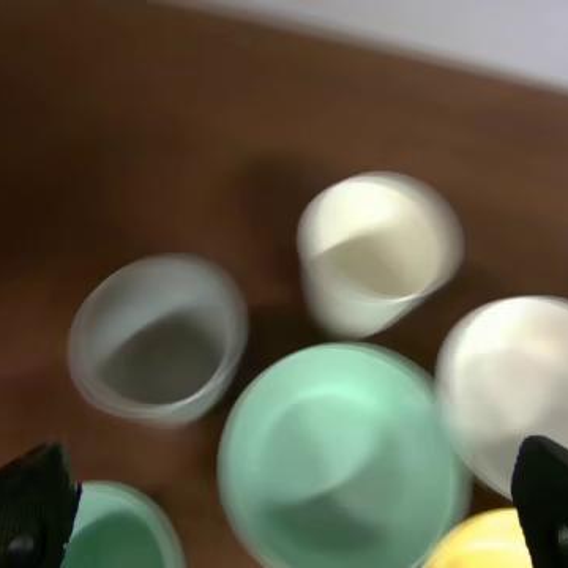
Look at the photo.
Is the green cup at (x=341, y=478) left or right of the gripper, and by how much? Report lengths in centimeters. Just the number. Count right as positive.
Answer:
+2.4
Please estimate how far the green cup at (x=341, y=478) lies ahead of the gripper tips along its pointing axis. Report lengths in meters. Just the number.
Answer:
0.144
